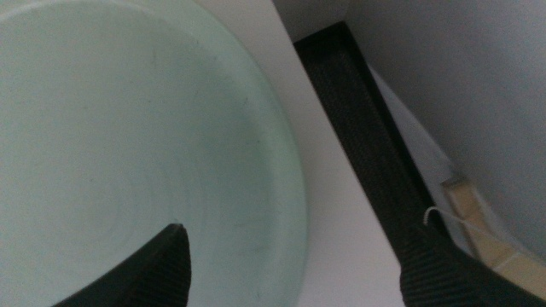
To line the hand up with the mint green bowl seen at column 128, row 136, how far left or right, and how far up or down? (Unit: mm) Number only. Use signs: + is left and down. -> +69, -20
